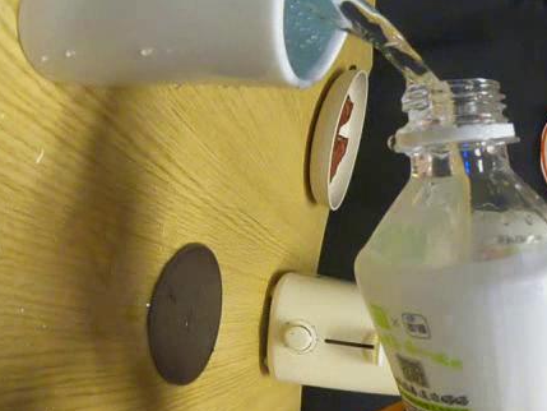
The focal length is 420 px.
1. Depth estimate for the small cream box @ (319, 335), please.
0.371m
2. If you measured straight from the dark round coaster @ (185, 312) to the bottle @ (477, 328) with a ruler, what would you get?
0.205m
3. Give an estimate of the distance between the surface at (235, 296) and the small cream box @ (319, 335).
0.095m
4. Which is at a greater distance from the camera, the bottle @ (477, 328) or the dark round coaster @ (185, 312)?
the dark round coaster
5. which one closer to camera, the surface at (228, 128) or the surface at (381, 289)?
the surface at (381, 289)
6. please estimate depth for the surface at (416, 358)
0.088m
